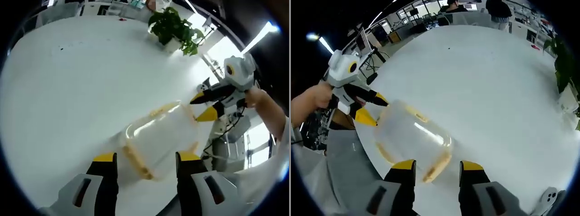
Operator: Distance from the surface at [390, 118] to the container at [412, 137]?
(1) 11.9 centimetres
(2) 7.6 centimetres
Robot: (1)
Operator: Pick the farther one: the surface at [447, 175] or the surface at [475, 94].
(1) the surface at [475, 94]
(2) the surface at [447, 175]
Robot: (1)
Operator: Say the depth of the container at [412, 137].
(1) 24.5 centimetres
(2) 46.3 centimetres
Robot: (1)
